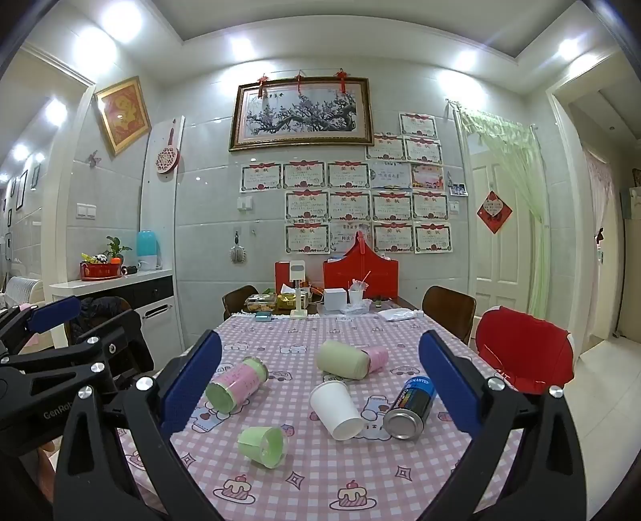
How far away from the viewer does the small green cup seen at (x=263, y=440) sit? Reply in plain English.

Close to 0.25 metres.

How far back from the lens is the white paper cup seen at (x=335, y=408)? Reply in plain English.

I'd say 0.33 metres.

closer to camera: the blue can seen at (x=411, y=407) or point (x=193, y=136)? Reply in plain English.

The closer one is the blue can seen at (x=411, y=407).

